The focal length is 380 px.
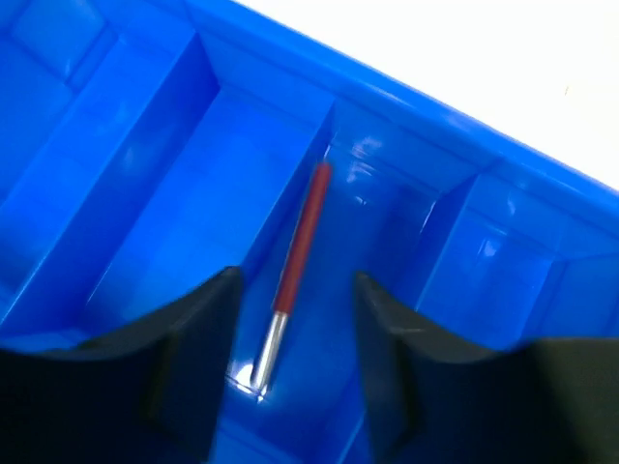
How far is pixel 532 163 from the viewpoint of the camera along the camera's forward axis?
6.37 inches

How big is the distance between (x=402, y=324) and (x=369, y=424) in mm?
46

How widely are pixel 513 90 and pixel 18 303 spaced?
1.033ft

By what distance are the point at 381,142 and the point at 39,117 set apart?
0.204 m

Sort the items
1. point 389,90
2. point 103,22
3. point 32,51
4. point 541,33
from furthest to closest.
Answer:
1. point 541,33
2. point 103,22
3. point 32,51
4. point 389,90

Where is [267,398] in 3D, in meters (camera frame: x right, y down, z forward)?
(-0.024, 0.094, 0.219)

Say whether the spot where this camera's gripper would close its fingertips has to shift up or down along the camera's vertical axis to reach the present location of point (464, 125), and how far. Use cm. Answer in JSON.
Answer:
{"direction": "up", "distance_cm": 6.4}

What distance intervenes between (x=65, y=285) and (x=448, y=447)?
0.666ft

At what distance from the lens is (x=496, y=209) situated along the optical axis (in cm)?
20.9

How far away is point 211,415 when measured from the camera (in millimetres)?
118

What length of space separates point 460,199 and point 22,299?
21.6cm

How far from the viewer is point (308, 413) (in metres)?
0.218

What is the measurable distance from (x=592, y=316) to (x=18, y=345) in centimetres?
27.9

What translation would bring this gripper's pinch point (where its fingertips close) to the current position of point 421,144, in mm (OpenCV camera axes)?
(61, -62, 38)

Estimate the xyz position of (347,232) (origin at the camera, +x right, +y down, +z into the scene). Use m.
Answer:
(0.024, -0.002, 0.235)

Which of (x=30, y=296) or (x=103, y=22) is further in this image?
(x=103, y=22)

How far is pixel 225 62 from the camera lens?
0.212 metres

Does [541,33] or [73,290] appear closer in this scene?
[73,290]

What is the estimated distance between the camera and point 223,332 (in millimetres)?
134

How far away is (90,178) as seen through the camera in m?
0.240

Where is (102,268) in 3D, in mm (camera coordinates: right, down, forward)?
(-122, 19, 222)

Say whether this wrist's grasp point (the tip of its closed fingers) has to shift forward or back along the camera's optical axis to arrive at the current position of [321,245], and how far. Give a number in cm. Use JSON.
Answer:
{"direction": "forward", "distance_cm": 8.4}

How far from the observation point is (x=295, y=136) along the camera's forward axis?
24.5 cm

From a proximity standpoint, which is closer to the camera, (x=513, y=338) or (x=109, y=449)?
(x=109, y=449)

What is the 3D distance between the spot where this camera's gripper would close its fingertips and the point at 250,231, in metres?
0.094

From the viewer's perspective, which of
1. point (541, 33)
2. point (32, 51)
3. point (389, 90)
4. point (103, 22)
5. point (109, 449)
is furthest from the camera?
point (541, 33)

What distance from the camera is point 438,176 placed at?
209 mm
